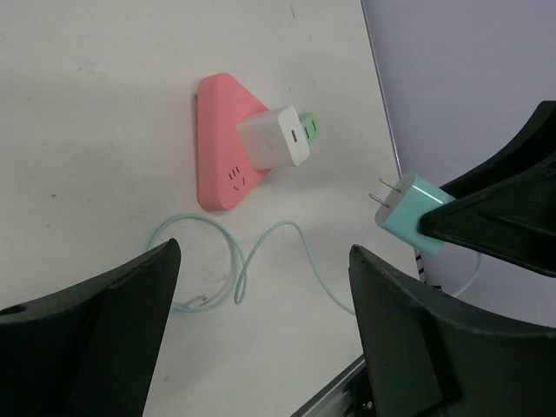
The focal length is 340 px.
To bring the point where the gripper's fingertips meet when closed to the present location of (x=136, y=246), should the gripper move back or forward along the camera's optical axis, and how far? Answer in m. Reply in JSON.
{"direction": "forward", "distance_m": 0.147}

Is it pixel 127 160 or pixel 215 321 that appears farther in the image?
pixel 215 321

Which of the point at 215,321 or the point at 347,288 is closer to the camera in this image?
the point at 215,321

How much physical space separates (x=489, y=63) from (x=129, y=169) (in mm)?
656

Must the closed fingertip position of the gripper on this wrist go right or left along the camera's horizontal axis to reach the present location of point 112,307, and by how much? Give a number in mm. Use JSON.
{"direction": "left", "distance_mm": 38}

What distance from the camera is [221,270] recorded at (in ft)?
1.161

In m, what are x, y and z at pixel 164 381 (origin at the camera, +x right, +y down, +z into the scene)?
(-0.098, 0.150, 0.295)

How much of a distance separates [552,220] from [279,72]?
0.370 metres

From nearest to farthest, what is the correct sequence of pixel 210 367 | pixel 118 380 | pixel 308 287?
pixel 118 380, pixel 210 367, pixel 308 287

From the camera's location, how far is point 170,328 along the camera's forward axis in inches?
12.07

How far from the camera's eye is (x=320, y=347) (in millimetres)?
445

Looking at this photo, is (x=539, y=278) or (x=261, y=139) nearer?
(x=261, y=139)

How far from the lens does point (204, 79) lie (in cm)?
33.8

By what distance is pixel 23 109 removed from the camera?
0.825 feet

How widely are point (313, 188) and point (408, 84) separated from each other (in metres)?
0.412

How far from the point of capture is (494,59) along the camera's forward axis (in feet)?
2.015

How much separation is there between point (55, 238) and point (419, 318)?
0.874ft

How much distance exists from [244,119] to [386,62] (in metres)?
0.545

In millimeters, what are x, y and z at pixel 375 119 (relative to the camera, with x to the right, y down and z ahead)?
(191, -176, 653)

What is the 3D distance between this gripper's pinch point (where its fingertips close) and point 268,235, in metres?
0.260

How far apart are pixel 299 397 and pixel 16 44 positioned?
0.442 meters

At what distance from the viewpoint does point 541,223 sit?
0.200 m

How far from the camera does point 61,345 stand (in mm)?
69

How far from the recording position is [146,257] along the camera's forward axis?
12.1 centimetres

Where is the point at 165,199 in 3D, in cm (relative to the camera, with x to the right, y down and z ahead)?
(-10.5, -1.1, 32.2)

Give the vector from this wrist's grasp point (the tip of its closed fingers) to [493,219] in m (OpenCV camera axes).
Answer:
(0.137, -0.012, 0.055)

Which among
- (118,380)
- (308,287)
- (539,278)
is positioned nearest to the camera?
(118,380)
